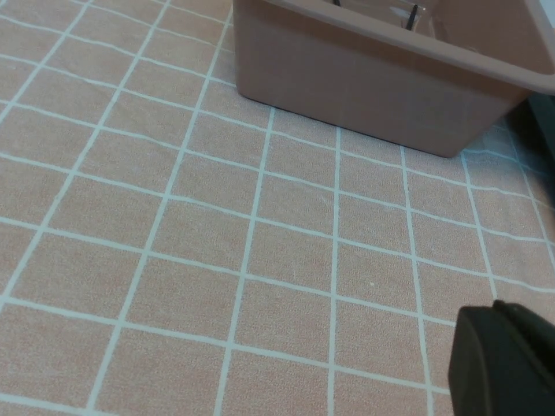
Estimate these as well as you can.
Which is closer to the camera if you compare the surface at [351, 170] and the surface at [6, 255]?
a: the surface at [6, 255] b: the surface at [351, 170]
a: the surface at [6, 255]
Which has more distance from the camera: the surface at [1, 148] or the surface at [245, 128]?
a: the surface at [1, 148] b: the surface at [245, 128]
b: the surface at [245, 128]
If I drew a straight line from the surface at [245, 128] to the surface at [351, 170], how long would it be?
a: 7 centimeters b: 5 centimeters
a: 7 centimeters
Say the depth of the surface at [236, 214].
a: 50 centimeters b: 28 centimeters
b: 28 centimeters
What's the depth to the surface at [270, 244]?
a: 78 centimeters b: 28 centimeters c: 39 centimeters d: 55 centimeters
b: 28 centimeters
